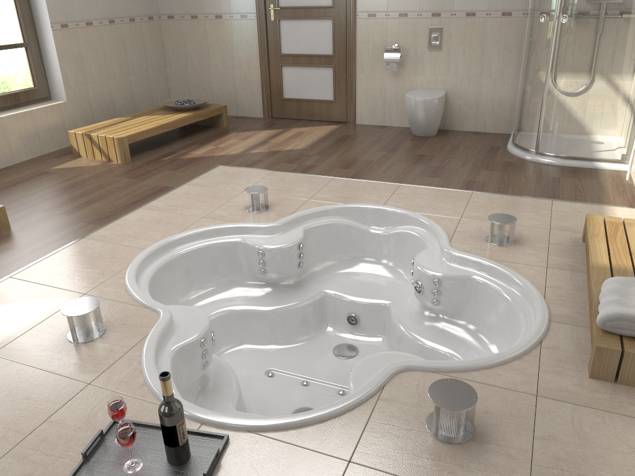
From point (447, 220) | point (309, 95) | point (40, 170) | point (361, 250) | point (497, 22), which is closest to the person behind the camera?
point (447, 220)

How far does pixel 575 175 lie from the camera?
3.97m

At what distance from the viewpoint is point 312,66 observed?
5605 mm

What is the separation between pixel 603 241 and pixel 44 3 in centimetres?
471

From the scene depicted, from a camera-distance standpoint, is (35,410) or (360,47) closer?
(35,410)

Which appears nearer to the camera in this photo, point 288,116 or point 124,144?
point 124,144

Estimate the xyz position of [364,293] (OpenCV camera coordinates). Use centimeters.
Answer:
(29, 33, 330)

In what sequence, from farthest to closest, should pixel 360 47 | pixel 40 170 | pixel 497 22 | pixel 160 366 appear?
pixel 360 47, pixel 497 22, pixel 40 170, pixel 160 366

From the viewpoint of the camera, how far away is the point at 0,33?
456 centimetres

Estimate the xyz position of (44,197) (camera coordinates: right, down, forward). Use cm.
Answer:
(-191, -28, 385)

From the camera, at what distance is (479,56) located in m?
4.95

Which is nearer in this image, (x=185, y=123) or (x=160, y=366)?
(x=160, y=366)

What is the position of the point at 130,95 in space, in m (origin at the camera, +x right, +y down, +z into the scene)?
(-1.97, -1.51, 5.80)

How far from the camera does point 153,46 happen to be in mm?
6021

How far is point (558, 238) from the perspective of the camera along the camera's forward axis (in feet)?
9.90

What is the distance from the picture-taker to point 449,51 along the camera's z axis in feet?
16.5

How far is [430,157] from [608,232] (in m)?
1.93

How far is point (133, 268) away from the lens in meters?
2.78

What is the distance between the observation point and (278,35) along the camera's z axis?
18.4 ft

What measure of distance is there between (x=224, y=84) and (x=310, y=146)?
1750 mm

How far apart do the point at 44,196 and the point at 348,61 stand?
3078mm

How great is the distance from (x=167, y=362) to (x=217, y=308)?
1.02m

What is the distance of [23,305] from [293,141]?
3038mm
